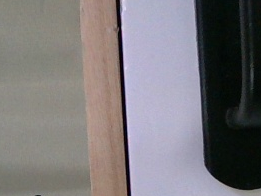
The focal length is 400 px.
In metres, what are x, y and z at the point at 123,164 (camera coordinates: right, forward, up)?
(-0.002, 0.129, -0.022)

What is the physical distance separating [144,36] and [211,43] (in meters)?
0.022

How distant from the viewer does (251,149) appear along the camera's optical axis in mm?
123

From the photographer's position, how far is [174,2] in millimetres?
130

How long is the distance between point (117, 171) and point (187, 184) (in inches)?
0.92

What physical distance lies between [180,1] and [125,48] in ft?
0.076

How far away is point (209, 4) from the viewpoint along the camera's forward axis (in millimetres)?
120

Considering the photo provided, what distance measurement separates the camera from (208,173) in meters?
0.129

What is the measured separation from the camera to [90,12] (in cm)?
13.2

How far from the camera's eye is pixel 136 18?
13.0 centimetres

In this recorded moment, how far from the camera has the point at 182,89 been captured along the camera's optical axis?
0.427 feet

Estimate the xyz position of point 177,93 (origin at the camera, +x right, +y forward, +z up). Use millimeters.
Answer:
(15, 130, 1)

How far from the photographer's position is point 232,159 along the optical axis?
124 mm

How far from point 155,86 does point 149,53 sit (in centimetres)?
1.1

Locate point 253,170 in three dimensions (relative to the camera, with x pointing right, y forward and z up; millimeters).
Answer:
(40, 124, -23)

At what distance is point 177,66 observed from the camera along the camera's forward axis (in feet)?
0.427

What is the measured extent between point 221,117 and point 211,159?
1.4 centimetres
